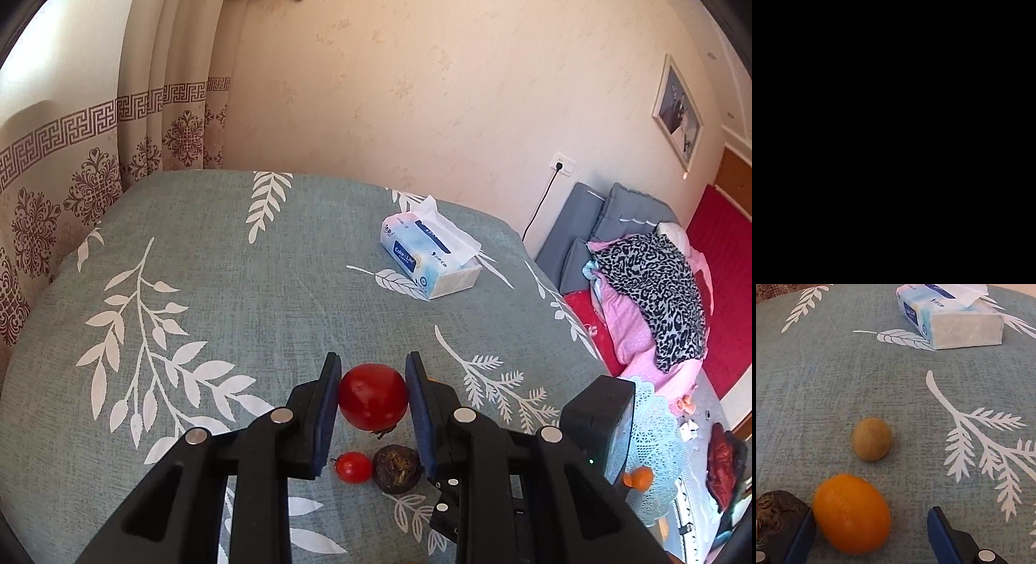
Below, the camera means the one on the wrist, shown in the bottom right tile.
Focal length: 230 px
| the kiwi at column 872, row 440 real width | 0.03 meters |
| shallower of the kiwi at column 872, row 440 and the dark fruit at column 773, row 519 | The dark fruit |
